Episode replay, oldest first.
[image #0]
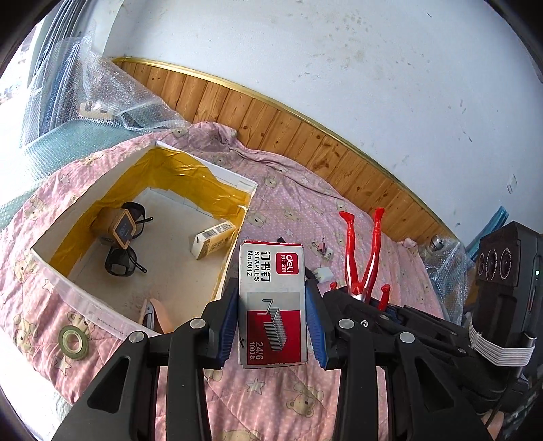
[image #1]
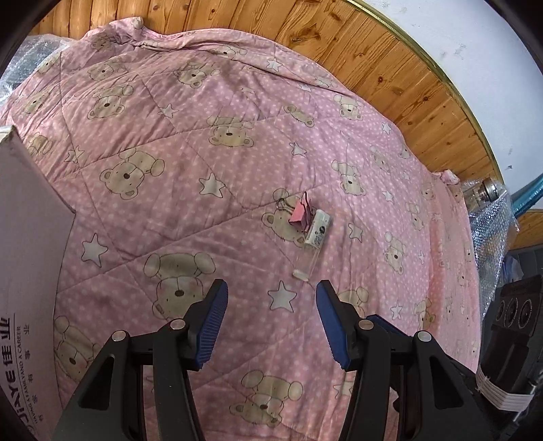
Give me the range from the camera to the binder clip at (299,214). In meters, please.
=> approximately 0.215 m
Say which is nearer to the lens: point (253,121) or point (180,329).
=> point (180,329)
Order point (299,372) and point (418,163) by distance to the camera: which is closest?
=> point (299,372)
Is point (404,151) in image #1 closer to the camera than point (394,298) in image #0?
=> yes
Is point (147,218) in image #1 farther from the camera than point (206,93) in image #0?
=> no
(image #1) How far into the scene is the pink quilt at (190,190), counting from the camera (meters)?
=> approximately 0.187 m
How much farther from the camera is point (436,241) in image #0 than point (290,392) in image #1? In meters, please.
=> 0.526 m
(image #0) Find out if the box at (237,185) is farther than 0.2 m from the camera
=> yes
